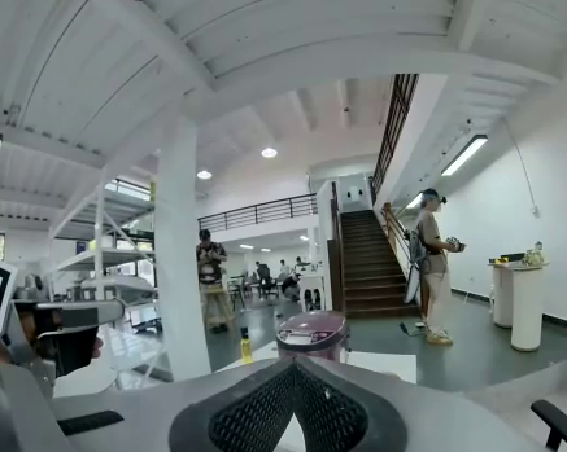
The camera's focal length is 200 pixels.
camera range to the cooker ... 0.57 m
